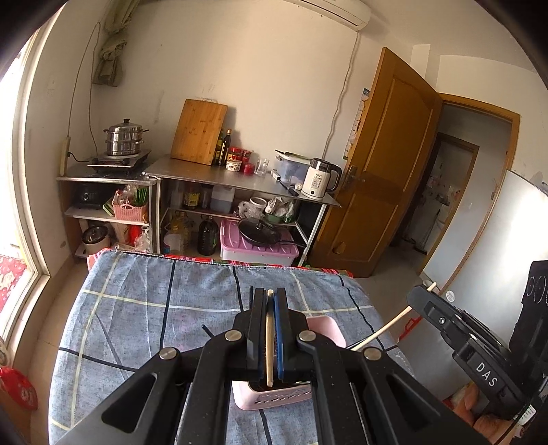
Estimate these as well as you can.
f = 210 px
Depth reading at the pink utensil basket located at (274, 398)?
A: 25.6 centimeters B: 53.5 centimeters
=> A
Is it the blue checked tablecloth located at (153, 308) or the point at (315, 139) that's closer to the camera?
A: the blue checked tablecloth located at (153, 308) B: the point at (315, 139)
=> A
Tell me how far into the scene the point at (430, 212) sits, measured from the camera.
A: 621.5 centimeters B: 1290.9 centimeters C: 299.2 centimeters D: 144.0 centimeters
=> C
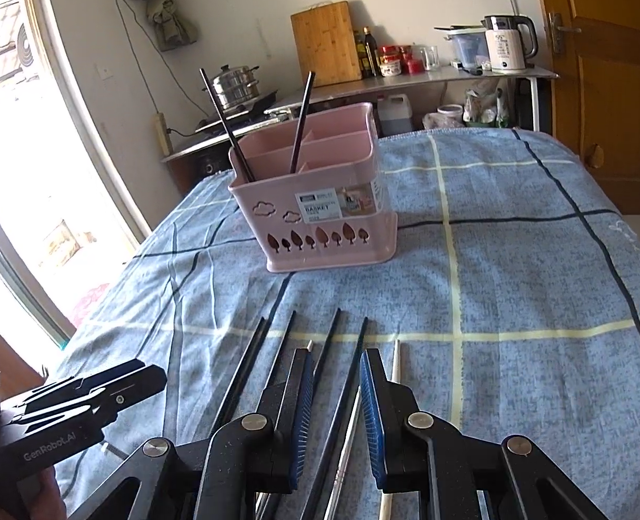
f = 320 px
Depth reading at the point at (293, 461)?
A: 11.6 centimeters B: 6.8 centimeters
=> B
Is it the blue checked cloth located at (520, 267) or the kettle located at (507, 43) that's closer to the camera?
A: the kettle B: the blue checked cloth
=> B
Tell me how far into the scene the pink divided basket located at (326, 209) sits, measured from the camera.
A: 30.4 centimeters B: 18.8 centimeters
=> A
